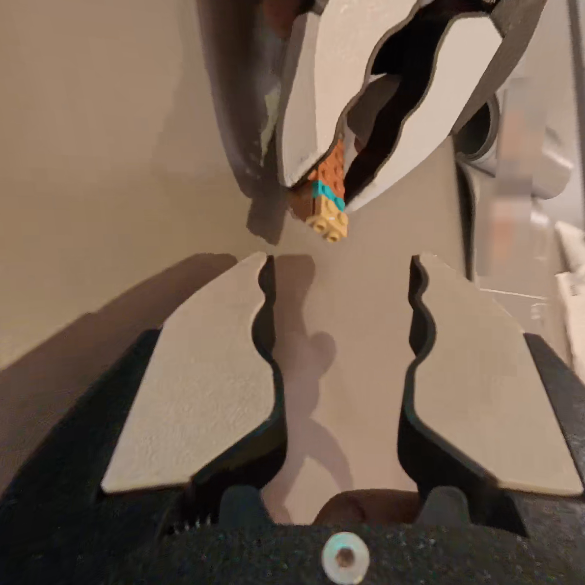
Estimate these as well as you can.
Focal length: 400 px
(1) What distance separates point (437, 476) from point (372, 291) in cm?
Solution: 14.5
(2) Find the depth of point (265, 207). Give it in cm.
Solution: 17.9
(3) Let me know whether point (390, 403) is farther from the camera than 30 centimetres. Return a boolean.
Solution: false
(4) Depth estimate for point (131, 396), please. Give it in cm.
Solution: 8.1
